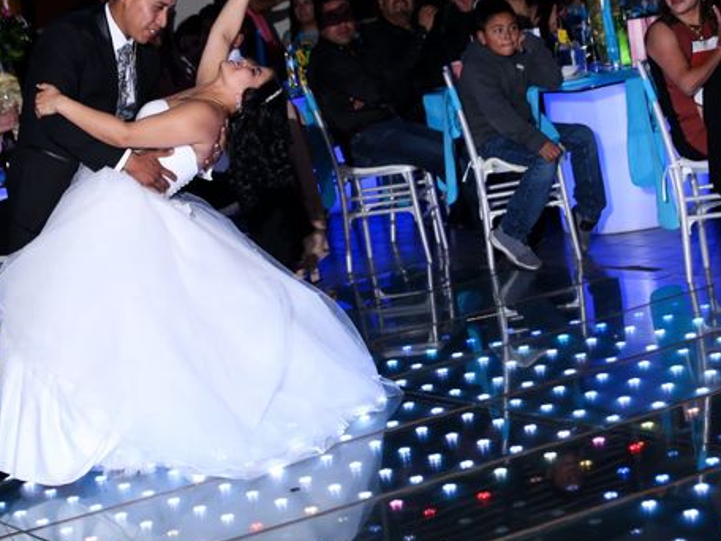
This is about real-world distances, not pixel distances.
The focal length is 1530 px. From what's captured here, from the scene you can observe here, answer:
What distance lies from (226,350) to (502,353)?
1.16 meters

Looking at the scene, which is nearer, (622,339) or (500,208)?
(622,339)

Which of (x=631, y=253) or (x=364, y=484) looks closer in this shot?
(x=364, y=484)

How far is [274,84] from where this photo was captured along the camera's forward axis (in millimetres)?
6941

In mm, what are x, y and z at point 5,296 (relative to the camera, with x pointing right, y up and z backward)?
(-983, -72, -4223)

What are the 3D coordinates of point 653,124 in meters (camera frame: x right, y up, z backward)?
(1.27, 0.64, -6.64)

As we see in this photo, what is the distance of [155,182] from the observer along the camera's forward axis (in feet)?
14.3

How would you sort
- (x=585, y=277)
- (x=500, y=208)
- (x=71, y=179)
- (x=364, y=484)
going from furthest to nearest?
(x=500, y=208) → (x=585, y=277) → (x=71, y=179) → (x=364, y=484)

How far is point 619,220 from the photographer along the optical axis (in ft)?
23.4

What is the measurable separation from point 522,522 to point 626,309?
2.20 meters

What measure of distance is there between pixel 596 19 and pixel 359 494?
413 centimetres

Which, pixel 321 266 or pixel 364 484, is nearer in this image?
pixel 364 484

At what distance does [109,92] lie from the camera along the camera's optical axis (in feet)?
14.7

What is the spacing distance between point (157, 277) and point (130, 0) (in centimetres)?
81

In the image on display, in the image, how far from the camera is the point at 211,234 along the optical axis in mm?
4344

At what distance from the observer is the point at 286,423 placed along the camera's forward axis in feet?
13.8

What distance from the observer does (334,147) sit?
756 centimetres

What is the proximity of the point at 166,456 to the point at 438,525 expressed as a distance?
39.2 inches

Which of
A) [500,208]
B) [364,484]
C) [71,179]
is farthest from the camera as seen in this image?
[500,208]

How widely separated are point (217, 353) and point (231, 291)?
0.61 ft

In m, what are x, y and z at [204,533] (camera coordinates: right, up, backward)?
(-0.36, -0.62, -3.59)

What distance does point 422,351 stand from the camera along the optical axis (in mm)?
5255

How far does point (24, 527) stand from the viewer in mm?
3899
